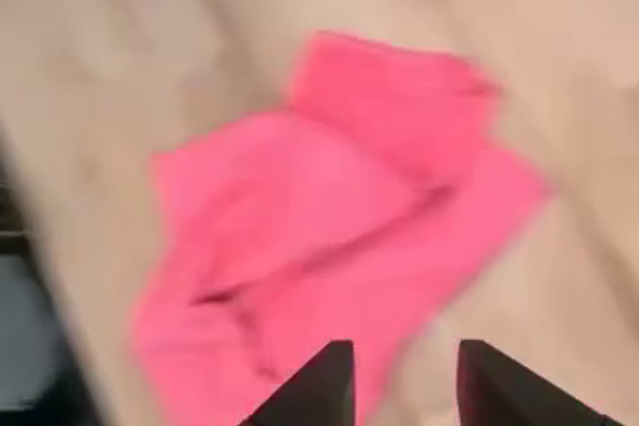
Query: In order to align with the pink cloth seen at (321, 223), should the arm translate left or right?
[a] left [b] right
Result: a
Query: How far off is the pink cloth seen at (321, 223) from whoever took this picture?
[a] 57.0 cm [b] 22.9 cm [c] 89.8 cm [d] 36.1 cm
Result: d
